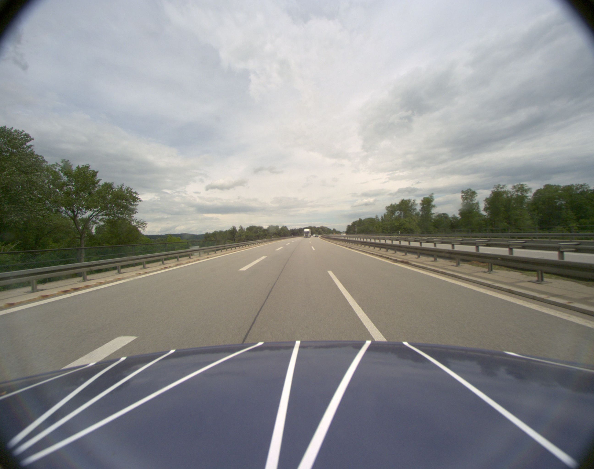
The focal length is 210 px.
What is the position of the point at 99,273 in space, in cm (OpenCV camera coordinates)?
(-696, 127, 731)

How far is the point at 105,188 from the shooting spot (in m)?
45.7

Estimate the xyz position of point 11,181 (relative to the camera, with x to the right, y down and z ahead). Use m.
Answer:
(-38.05, -7.34, 27.69)

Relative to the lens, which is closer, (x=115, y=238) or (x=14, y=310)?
(x=14, y=310)

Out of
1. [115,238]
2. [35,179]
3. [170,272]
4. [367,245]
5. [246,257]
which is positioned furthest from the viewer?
[115,238]

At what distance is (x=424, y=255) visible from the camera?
9.20 m

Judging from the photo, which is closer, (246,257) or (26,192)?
(246,257)

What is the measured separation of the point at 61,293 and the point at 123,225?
210 ft

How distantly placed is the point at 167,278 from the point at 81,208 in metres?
51.0

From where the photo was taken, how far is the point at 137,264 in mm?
8967

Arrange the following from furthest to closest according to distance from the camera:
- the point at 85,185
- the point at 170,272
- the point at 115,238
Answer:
the point at 115,238 → the point at 85,185 → the point at 170,272

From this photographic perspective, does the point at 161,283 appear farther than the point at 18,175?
No

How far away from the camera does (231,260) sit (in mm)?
14038

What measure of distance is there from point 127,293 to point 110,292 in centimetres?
69

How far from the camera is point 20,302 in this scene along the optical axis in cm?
537

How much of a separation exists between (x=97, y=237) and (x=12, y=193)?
706 inches

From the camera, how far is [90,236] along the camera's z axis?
4714 centimetres

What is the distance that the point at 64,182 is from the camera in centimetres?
4049

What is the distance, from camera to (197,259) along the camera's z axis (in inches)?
556

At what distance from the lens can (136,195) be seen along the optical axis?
160ft

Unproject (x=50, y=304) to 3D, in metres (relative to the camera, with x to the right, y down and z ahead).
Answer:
(-6.34, 1.73, 5.33)

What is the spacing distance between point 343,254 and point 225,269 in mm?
8916

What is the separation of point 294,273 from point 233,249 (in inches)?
627
